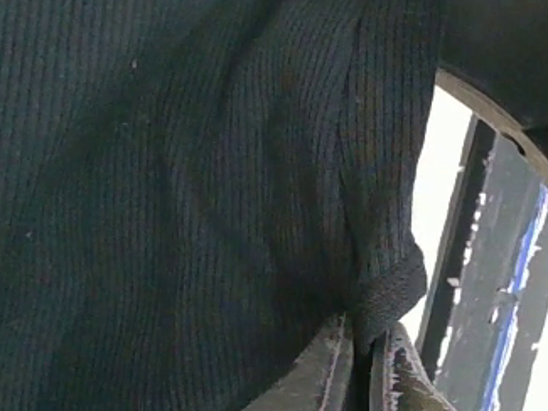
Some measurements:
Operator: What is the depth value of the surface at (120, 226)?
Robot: Maybe 162 millimetres.
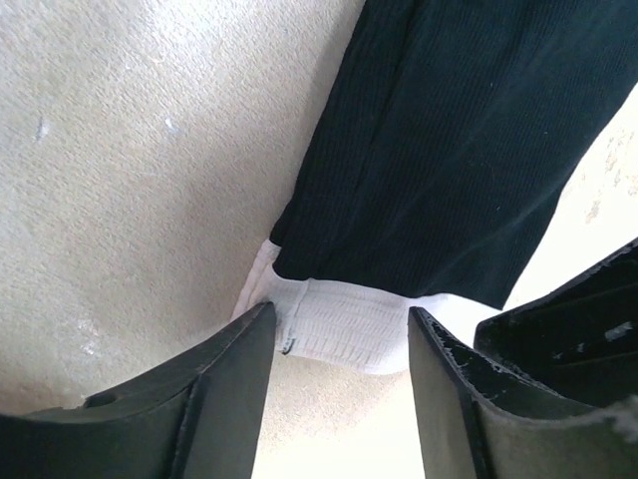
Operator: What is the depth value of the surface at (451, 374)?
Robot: Maybe 83 millimetres.
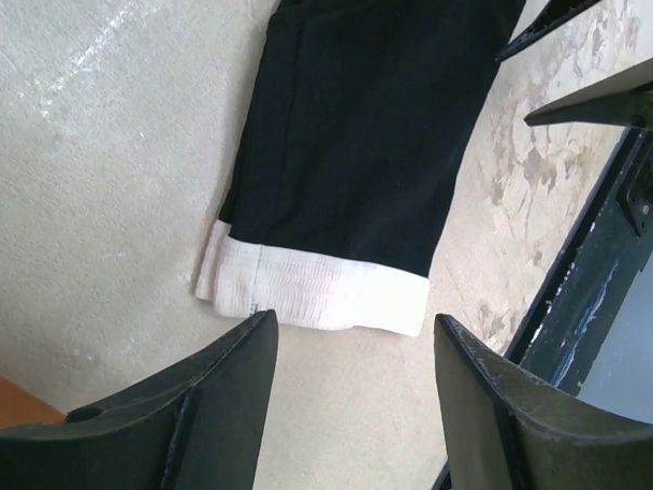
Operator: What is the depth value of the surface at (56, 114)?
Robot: Maybe 173 millimetres.
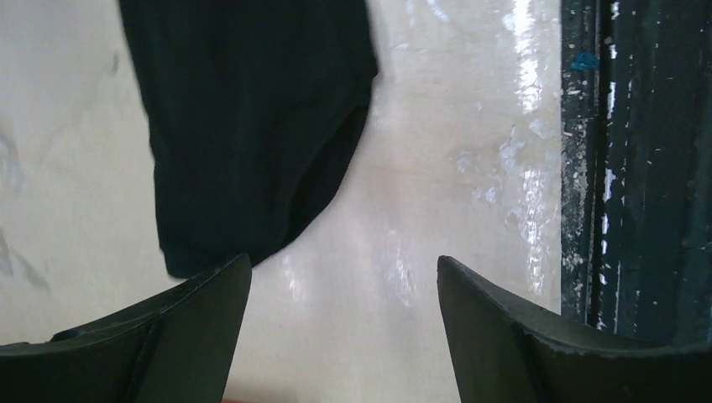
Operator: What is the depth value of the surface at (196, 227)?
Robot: Maybe 231 millimetres.
